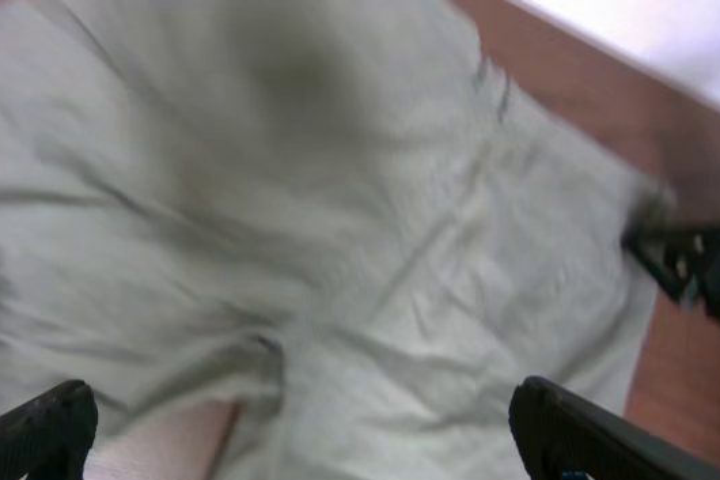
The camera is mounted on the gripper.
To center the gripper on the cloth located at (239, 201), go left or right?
Left for the cloth located at (239, 201).
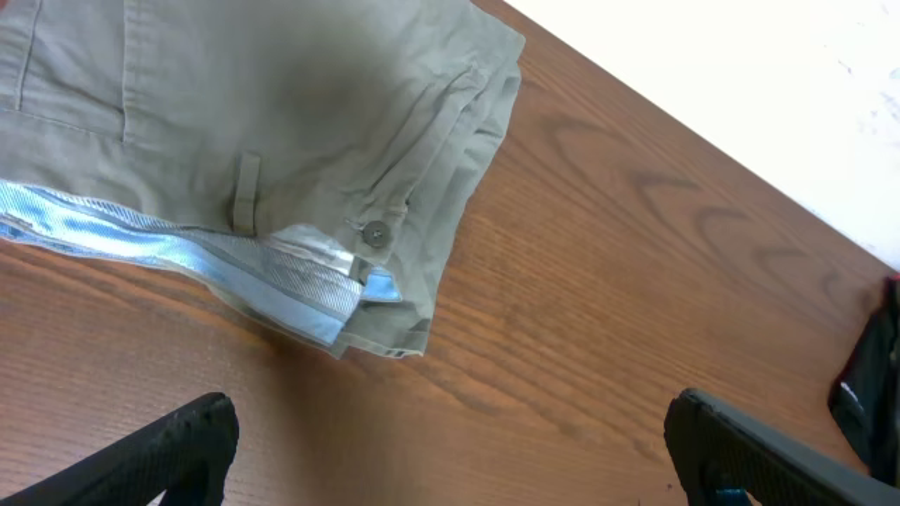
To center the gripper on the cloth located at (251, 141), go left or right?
Left for the cloth located at (251, 141).
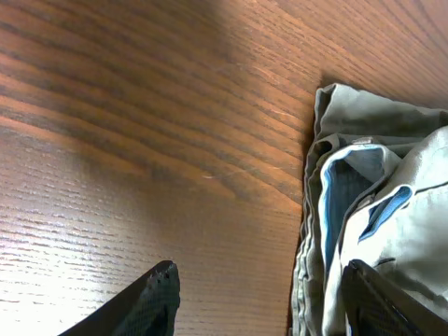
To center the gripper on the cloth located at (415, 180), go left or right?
Right for the cloth located at (415, 180).
